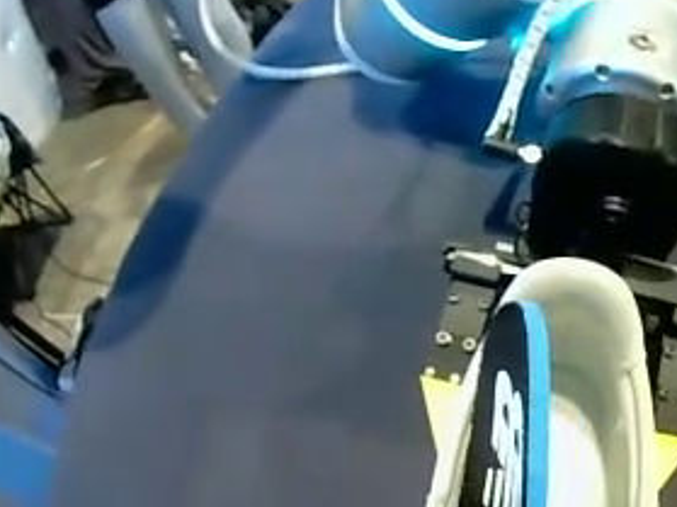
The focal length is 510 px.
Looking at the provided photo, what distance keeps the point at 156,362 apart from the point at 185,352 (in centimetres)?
2.5

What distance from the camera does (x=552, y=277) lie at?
0.131 meters

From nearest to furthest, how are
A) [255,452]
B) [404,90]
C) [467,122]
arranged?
[255,452] → [467,122] → [404,90]

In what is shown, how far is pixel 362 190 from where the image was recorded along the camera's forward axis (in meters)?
0.364

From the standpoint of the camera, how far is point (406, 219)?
1.098 feet

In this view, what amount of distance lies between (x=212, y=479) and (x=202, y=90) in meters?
1.722

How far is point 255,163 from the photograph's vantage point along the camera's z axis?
1.389 ft

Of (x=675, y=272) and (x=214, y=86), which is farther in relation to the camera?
(x=214, y=86)

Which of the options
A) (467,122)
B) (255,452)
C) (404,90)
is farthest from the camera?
(404,90)

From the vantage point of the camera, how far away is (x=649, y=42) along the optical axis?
0.727ft

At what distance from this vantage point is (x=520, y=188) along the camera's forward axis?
0.324 m

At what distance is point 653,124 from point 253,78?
1.450ft

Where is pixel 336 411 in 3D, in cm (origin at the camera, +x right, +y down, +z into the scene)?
(-0.3, 8.3, 26.7)

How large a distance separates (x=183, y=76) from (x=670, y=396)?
175.8cm

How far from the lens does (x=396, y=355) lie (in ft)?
0.904

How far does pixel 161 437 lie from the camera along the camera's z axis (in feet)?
0.970

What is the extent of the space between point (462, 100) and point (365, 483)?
30.3cm

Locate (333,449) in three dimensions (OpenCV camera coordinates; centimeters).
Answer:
(-0.6, 10.0, 25.4)

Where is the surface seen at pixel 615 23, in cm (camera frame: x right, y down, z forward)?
(13.7, -13.8, 23.6)

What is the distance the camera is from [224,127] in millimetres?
477

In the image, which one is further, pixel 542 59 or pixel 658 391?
pixel 542 59

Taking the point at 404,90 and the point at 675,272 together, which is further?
the point at 404,90
